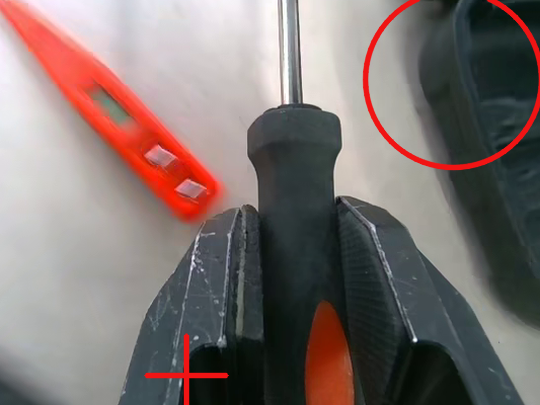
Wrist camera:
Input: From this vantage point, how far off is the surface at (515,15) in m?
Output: ~0.138 m
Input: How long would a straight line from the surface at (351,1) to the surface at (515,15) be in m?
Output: ~0.055 m
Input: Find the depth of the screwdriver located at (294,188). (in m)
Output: ~0.087 m
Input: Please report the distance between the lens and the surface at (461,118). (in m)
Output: ~0.129 m
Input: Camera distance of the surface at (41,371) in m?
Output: ~0.091 m
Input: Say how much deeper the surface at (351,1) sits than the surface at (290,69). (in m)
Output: ~0.041 m
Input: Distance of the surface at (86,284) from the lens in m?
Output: ~0.098 m
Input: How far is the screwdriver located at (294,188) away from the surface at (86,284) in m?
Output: ~0.057 m
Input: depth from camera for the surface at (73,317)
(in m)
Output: ~0.095 m
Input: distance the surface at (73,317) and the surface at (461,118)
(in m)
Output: ~0.127 m
